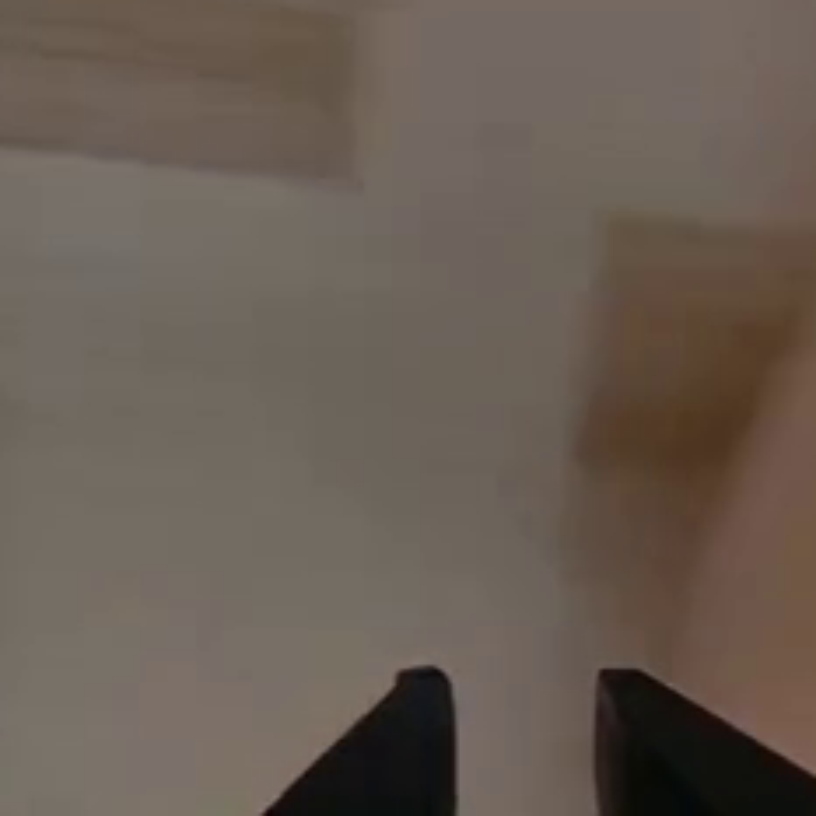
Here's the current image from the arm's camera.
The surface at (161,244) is 0 millimetres above the table.
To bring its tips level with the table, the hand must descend 38 millimetres.
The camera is 133 millimetres above the table.
